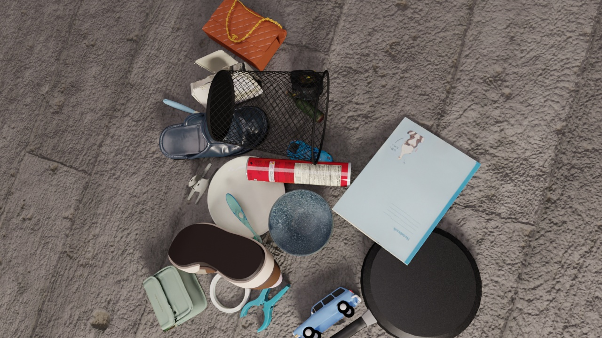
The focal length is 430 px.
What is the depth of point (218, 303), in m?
0.945
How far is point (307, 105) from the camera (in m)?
0.947
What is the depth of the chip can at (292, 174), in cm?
90.0
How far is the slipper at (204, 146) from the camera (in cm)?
96.9
